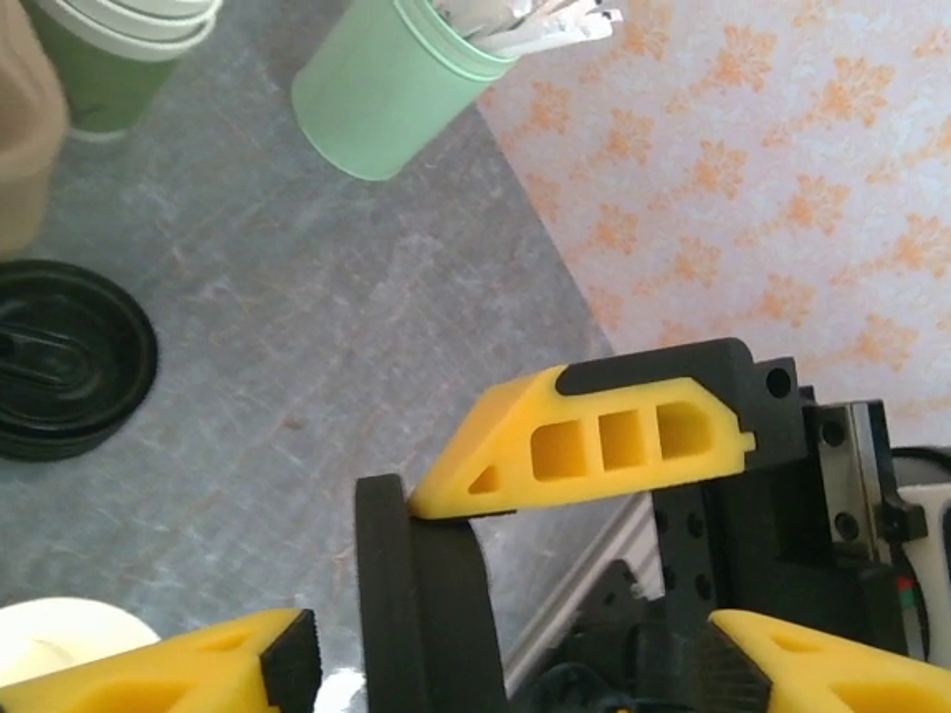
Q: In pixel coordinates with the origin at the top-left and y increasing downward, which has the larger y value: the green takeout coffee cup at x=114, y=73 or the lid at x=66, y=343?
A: the lid
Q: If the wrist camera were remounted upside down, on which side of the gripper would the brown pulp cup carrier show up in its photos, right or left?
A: right
